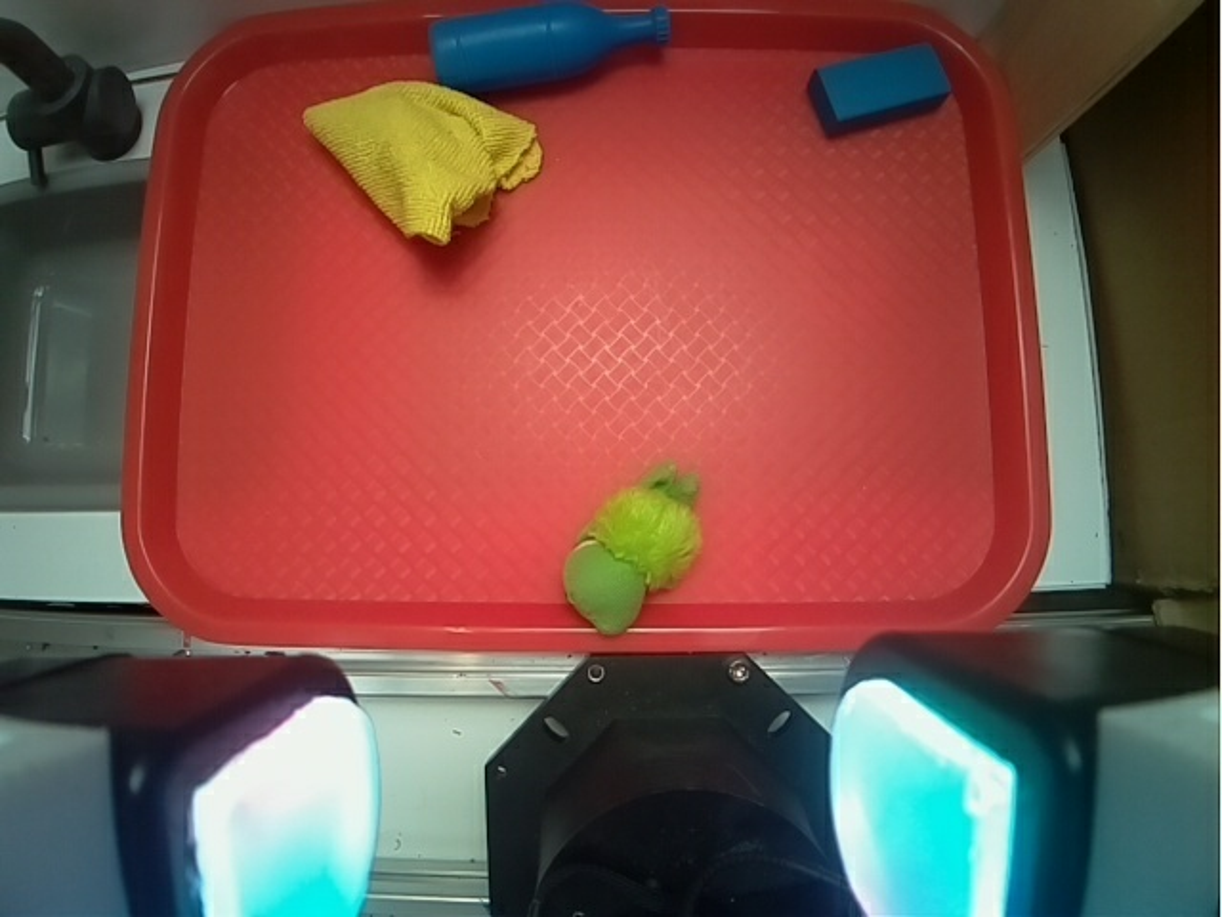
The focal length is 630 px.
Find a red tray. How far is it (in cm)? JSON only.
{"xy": [575, 619], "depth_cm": 27.6}
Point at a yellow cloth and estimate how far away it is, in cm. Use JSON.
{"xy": [424, 155], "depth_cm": 26.7}
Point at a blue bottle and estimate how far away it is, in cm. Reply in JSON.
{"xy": [545, 42], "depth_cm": 28.1}
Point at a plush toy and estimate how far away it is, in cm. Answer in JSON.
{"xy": [634, 551], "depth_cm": 26.1}
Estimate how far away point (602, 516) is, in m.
0.268
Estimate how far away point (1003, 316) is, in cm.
28.5
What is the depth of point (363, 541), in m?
0.289
